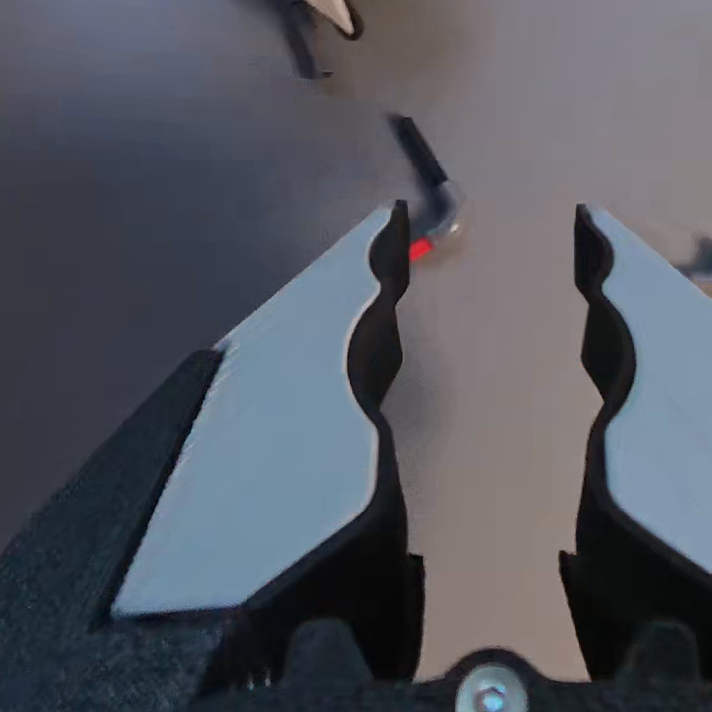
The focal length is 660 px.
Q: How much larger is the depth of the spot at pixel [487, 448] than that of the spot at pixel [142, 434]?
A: 10.4 cm
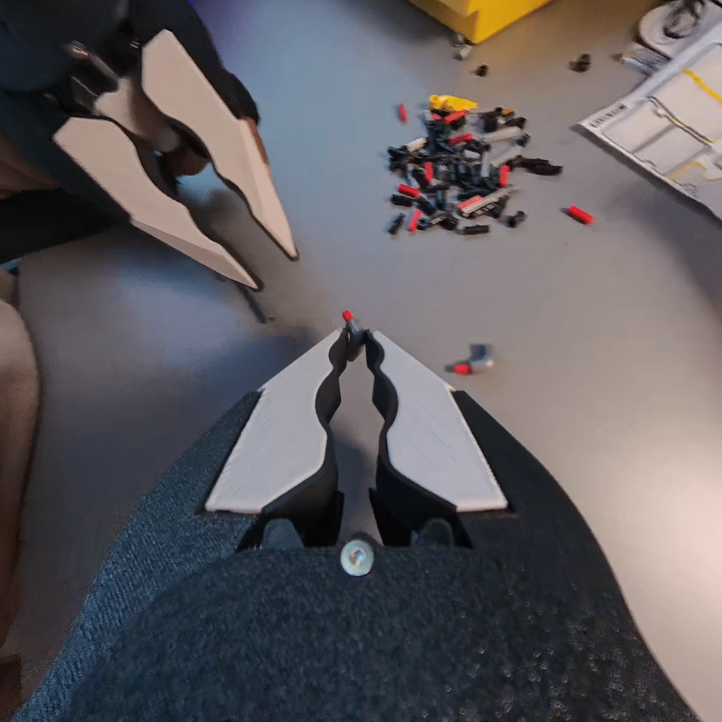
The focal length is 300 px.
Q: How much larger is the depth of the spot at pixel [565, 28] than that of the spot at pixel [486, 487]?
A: 17.5 cm
